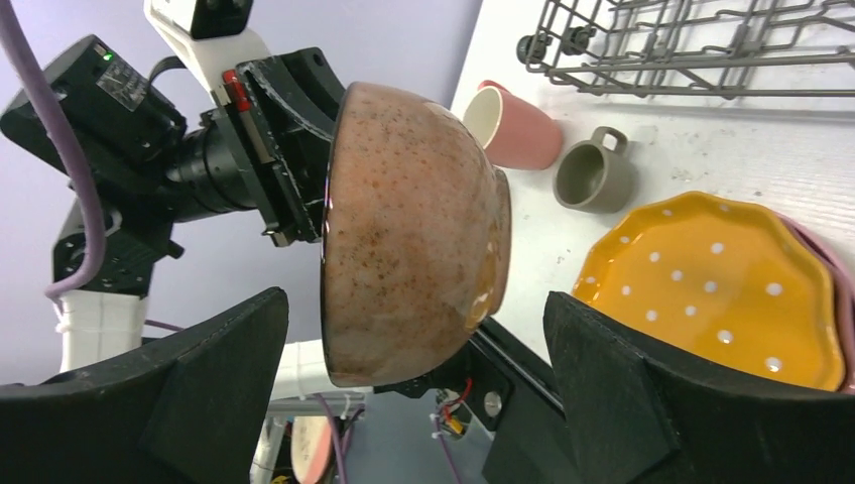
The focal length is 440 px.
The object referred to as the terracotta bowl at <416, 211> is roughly 10.5cm long.
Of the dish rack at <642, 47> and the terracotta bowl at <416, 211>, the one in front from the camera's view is the terracotta bowl.
